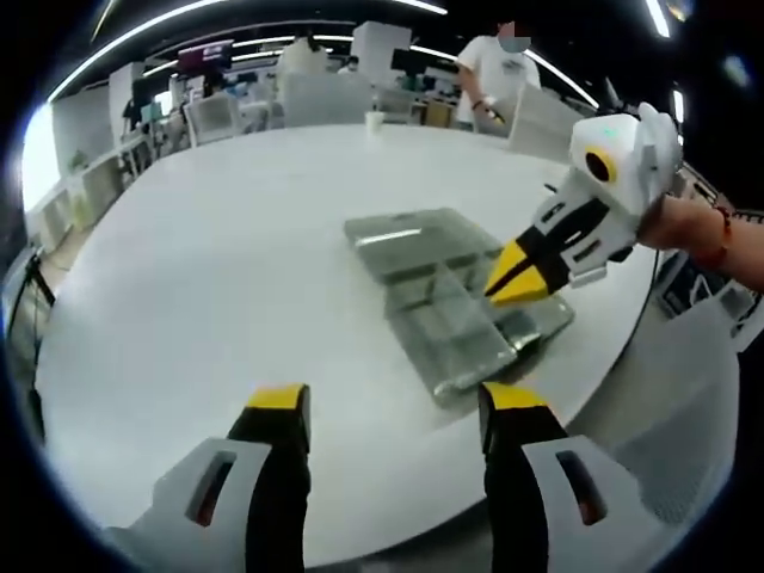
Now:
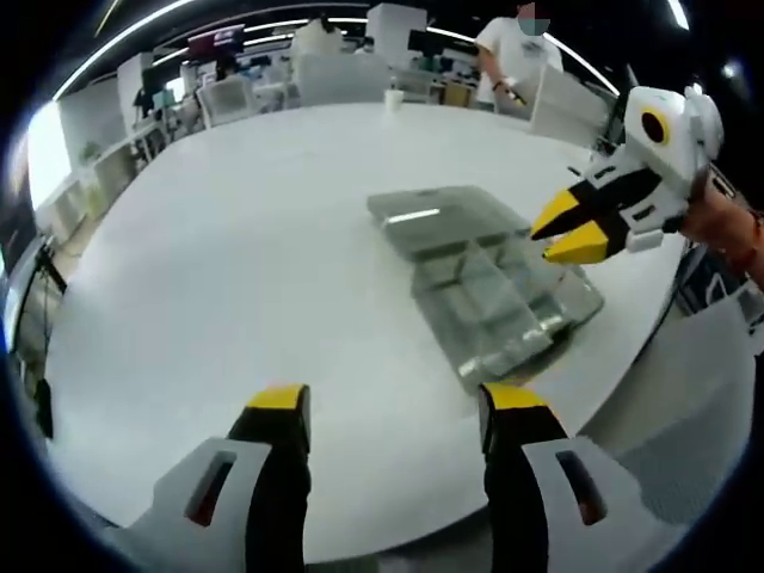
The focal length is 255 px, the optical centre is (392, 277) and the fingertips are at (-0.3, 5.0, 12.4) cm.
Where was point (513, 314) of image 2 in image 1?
[482, 332]
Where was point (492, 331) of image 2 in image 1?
[463, 348]
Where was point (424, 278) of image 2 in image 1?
[396, 300]
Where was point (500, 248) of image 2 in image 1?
[471, 269]
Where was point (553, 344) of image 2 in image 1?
[519, 359]
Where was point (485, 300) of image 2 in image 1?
[454, 319]
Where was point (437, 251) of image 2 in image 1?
[408, 273]
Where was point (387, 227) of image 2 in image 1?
[359, 250]
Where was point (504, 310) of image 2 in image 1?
[471, 329]
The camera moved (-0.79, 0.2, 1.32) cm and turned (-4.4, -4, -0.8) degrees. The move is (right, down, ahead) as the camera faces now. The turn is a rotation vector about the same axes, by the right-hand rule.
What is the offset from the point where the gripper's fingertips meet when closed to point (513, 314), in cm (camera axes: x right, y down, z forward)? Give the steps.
Match in image 1: (482, 332)
Lens distortion: too large to triangulate
Estimated depth ~ 17.6 cm
Right of the camera ~ 9.2 cm
Down from the camera ~ 2.8 cm
Offset = (right, down, depth) - fingertips = (9.2, 2.8, 17.6) - (-0.3, 5.0, 12.4) = (9.5, -2.2, 5.2) cm
Is that point where the fingertips would close? no
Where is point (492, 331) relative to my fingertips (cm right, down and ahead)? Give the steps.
Match in image 1: (463, 348)
Lens distortion: too large to triangulate
Estimated depth ~ 16.4 cm
Right of the camera ~ 6.9 cm
Down from the camera ~ 3.7 cm
Offset = (right, down, depth) - fingertips = (6.9, 3.7, 16.4) - (-0.3, 5.0, 12.4) = (7.2, -1.3, 4.0) cm
Is that point where the fingertips would close? no
